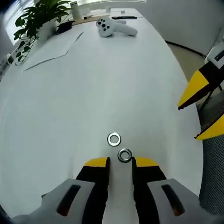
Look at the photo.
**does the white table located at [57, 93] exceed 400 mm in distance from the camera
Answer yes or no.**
No

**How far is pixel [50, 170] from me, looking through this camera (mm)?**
Estimated at 123 mm.

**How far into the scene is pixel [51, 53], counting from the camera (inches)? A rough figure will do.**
I'd estimate 11 in.

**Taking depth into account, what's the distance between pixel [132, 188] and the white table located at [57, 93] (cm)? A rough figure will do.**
That's roughly 22 cm.

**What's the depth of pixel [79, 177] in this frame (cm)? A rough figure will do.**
That's 6 cm.

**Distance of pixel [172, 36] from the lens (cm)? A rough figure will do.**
Depth: 134 cm.

